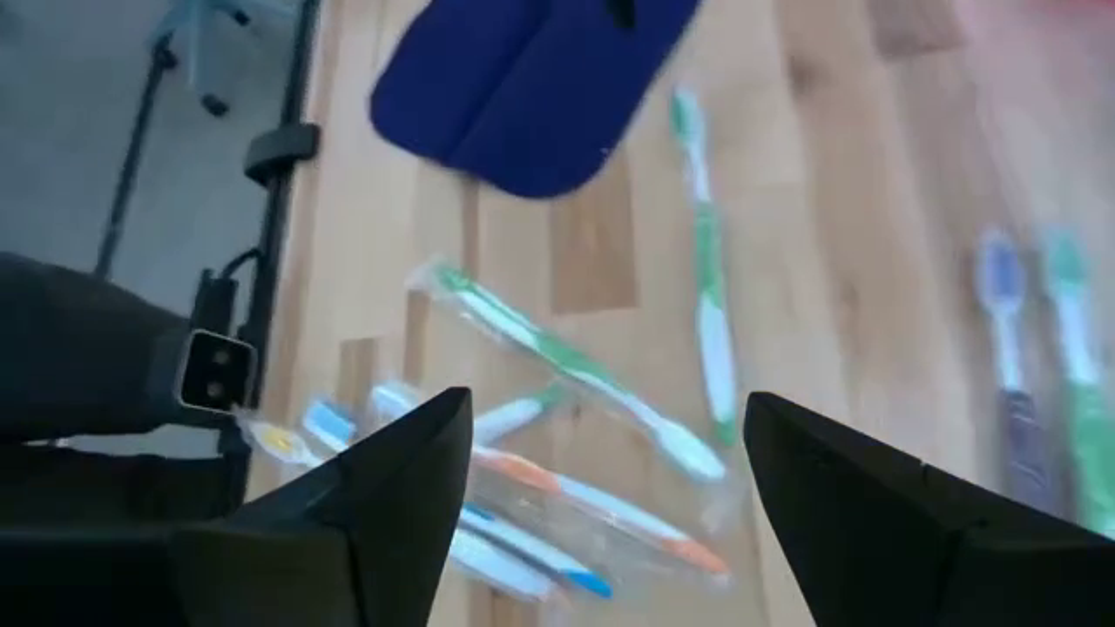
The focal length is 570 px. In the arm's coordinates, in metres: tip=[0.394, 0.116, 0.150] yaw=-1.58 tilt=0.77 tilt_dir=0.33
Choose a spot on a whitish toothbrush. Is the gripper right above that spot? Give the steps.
Whitish toothbrush: pixel (683, 446)
Where the gripper would land: (689, 476)
Gap right in the image ≈ -0.001 m
Gap up in the image ≈ 0.012 m
Image right, in the arm's axes = (cos(yaw), sin(yaw)) = (cos(-1.58), sin(-1.58)) = (-0.009, -1.000)
Image up, in the arm's axes = (-sin(yaw), cos(yaw)) = (1.000, -0.009)
Move = gap right × image right + gap up × image up = -0.001 × (-0.009, -1.000) + 0.012 × (1.000, -0.009) = (0.012, 0.001) m
Target = tip + move = (0.394, 0.116) + (0.012, 0.001) = (0.406, 0.117) m
Distance to move = √(0.012² + 0.001²) = 0.012 m
Lined up (within 0.02 m)? 0.012 < 0.02, so yes
